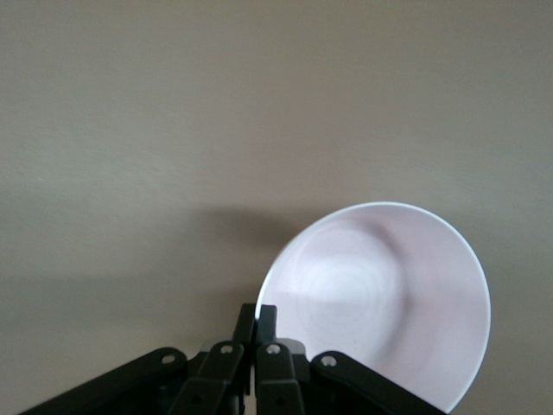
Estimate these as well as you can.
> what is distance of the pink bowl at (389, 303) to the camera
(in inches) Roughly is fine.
8 inches
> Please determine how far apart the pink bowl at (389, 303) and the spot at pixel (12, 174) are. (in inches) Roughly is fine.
11 inches
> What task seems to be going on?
Gripping a round container by its rim
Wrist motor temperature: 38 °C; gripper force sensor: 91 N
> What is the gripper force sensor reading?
91 N
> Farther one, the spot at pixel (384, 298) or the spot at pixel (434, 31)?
the spot at pixel (434, 31)
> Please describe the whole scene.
A black gripper reaches in from the bottom of the view, with its fingertips at the rim of a round, open, pale pinkish-white container. Behind it is a plain beige-grey surface with a soft shadow to the left of the container.
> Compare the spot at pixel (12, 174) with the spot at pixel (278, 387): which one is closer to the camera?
the spot at pixel (278, 387)
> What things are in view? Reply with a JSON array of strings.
["black gripper", "pale pinkish-white round container", "plain beige-grey surface"]
